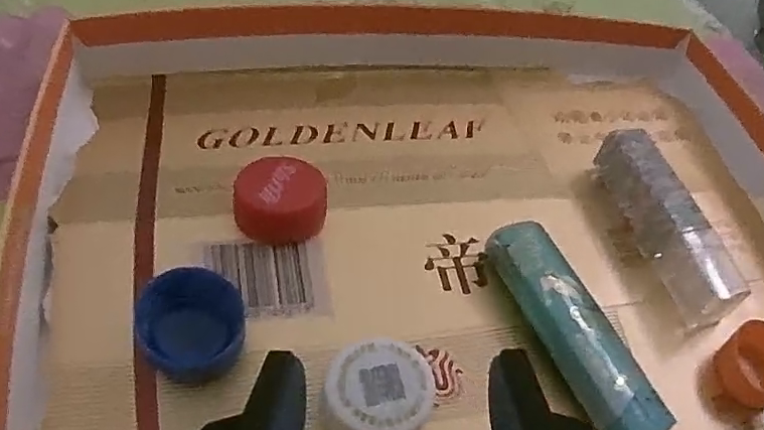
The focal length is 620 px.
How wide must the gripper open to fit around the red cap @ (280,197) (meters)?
About 0.030 meters
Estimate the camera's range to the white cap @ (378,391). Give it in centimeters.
About 15.3 centimeters
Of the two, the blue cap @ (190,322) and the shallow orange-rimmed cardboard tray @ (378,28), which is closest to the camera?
The blue cap
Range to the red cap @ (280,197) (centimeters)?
About 18.5 centimeters
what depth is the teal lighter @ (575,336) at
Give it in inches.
About 6.9 inches
